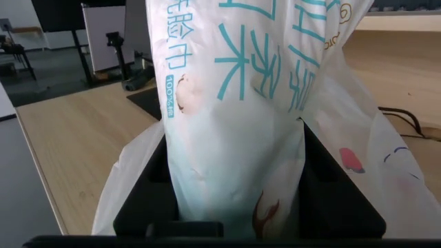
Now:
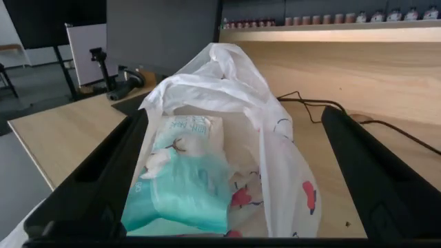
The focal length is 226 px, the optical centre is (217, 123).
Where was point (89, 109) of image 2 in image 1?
[102, 99]
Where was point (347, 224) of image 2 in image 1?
out of view
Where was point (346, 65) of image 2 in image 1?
[426, 64]
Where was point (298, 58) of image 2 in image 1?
[355, 54]
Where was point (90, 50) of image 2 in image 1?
[106, 34]
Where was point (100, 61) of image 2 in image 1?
[116, 47]
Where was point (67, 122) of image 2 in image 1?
[76, 114]
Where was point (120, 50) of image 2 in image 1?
[140, 34]
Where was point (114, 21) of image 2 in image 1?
[135, 0]
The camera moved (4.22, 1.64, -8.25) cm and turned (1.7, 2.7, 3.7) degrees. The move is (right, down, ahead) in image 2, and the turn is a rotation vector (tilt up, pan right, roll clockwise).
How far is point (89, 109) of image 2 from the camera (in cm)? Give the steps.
Same point in image 1: (102, 99)
Lens distortion: small
Without the rotation = (102, 99) rotated by (-1.7, -2.7, -3.7) degrees = (87, 113)
Parallax in y = 113 - 109 = 4 px, too small to triangulate
Depth by eye ≈ 63.1 cm
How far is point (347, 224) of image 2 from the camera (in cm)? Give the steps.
Same point in image 1: out of view, so can't triangulate
Depth by eye ≈ 23.6 cm
